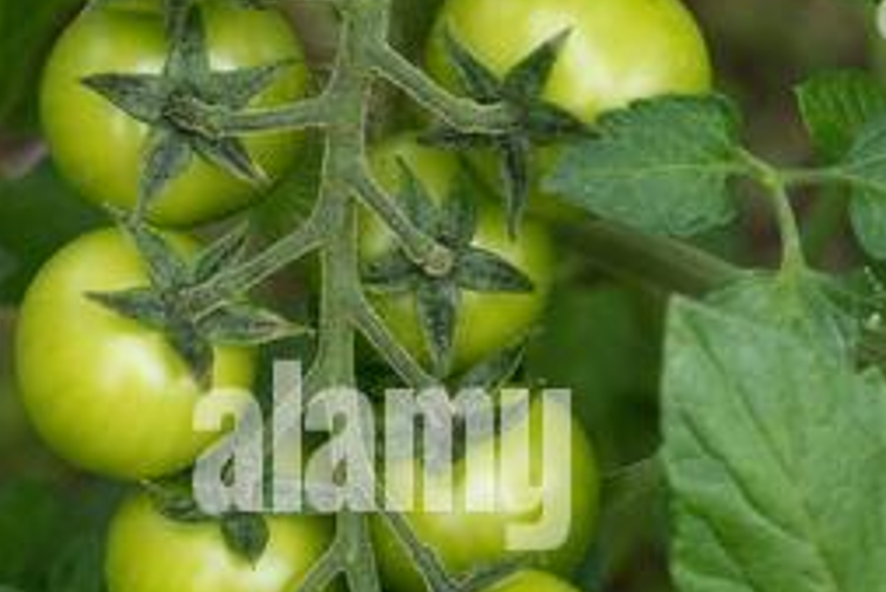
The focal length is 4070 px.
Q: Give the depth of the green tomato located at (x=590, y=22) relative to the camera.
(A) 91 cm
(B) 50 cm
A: (B)
